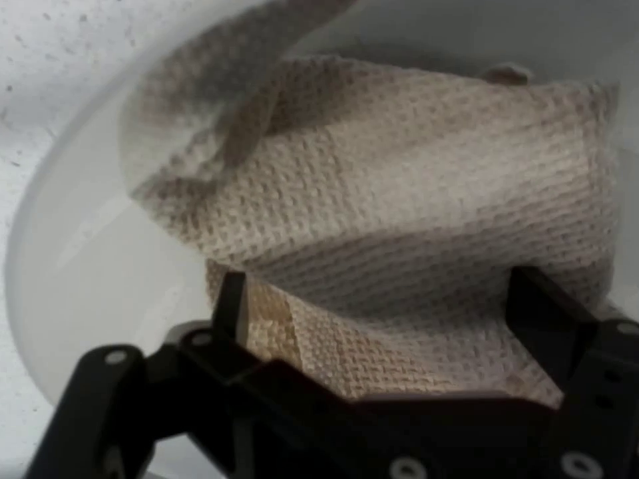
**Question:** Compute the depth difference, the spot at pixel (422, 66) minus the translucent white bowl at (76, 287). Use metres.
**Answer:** -0.051

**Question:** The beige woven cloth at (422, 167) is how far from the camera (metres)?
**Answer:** 0.146

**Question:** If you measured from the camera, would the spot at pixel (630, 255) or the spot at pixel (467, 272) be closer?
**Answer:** spot at pixel (467, 272)

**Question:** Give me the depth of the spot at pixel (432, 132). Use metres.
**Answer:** 0.145

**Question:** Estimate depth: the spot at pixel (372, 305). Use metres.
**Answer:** 0.158

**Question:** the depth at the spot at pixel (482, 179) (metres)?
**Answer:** 0.146

